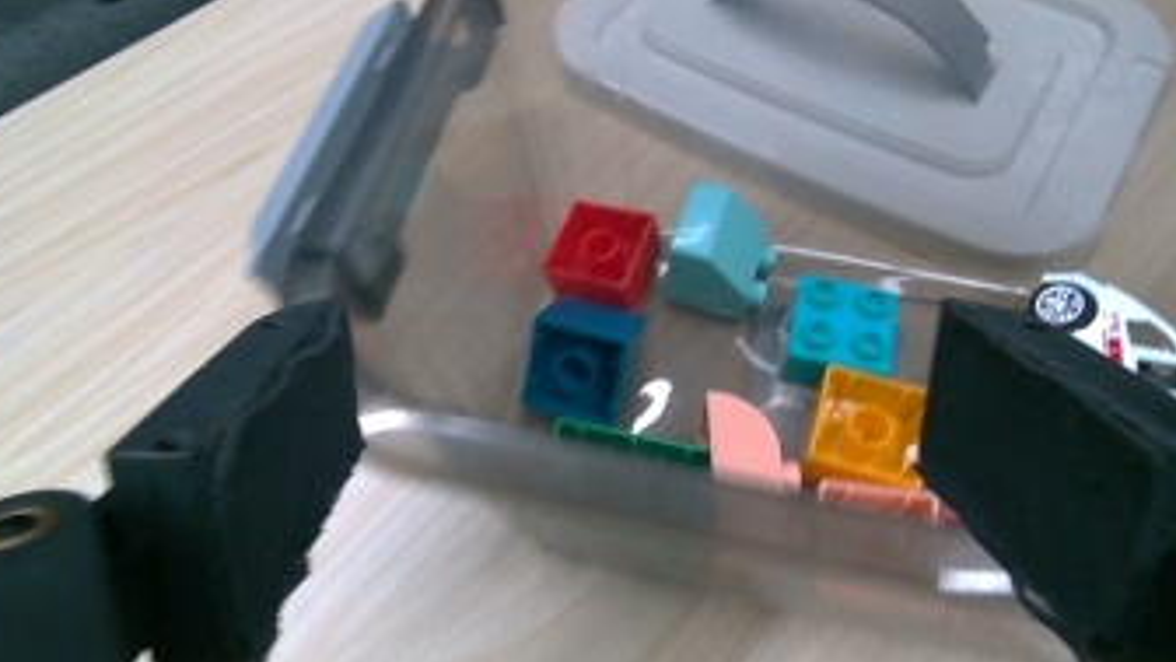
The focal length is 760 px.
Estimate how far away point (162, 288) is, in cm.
30.3
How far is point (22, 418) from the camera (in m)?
0.28
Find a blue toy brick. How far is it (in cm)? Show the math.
Position in the image: (586, 334)
Edge pixels: (566, 416), (593, 307)
Size in the image = √((593 - 566)² + (416 - 307)²) = 112 px
Actual size ≈ 3.7 cm
Depth = focal length · actual size / size in the image = 760 · 3.7 / 112 = 25.1 cm
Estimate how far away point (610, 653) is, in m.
0.22
